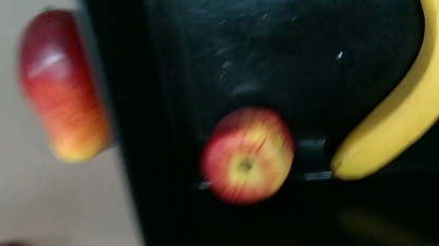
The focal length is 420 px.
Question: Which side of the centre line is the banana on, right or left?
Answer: right

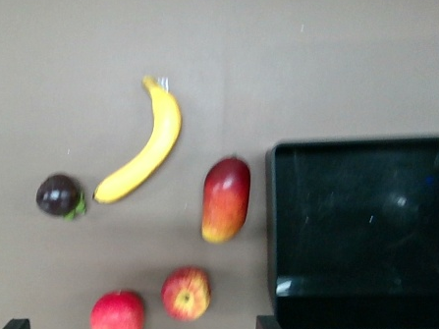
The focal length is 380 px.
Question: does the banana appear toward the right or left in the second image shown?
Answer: left

